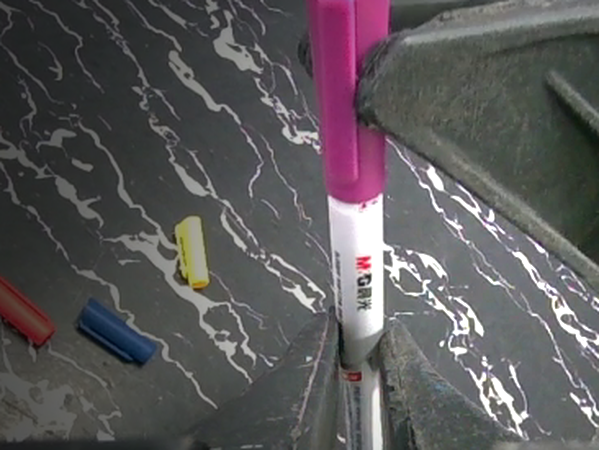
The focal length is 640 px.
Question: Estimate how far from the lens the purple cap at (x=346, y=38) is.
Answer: 9.2 cm

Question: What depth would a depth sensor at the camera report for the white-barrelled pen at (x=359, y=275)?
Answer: 12.5 cm

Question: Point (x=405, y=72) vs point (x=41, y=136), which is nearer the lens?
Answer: Point (x=405, y=72)

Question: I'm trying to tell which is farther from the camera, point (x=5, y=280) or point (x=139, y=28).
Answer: Point (x=139, y=28)

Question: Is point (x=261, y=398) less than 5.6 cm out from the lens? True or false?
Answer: False

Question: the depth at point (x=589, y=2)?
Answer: 10.4 cm

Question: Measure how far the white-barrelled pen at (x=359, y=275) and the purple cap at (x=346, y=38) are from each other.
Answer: 5.0 cm

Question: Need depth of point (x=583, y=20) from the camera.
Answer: 10.1 cm

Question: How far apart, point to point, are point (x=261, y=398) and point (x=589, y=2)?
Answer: 8.4 cm

